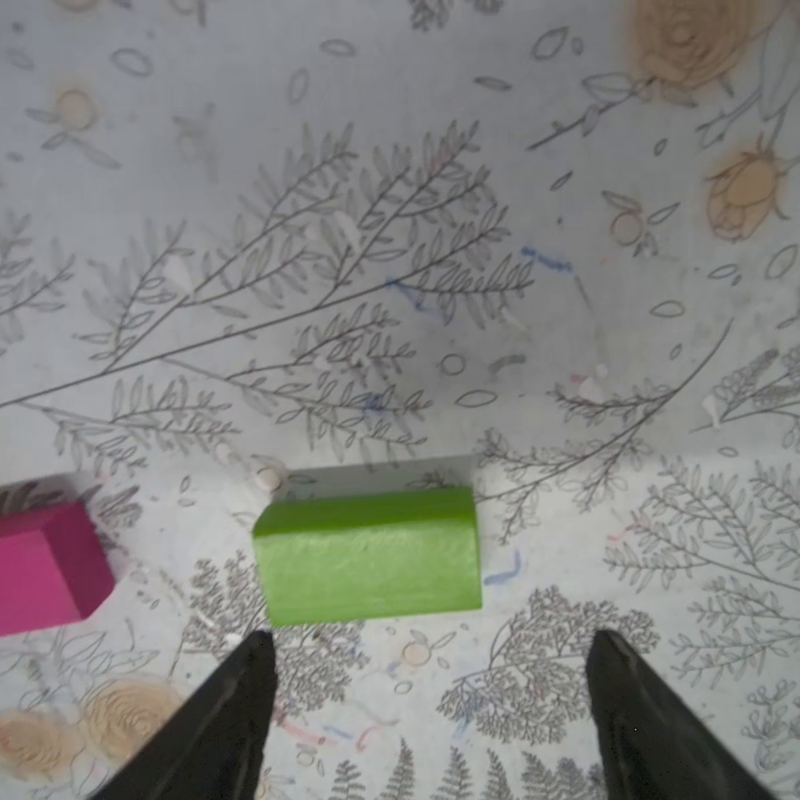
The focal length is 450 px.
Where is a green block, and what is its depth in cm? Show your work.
Position in the image: (382, 554)
Edge pixels: (257, 567), (478, 546)
Apparent size = sqrt((478 - 257)^2 + (567 - 546)^2) = 222 px
Actual size: about 6.0 cm
Distance = focal length * actual size / apparent size = 450 * 6.0 / 222 = 12.2 cm
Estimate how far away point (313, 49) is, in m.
0.10
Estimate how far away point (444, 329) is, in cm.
12.1
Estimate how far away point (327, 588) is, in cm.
12.3
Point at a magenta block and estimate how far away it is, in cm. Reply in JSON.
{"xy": [18, 573], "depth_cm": 12.1}
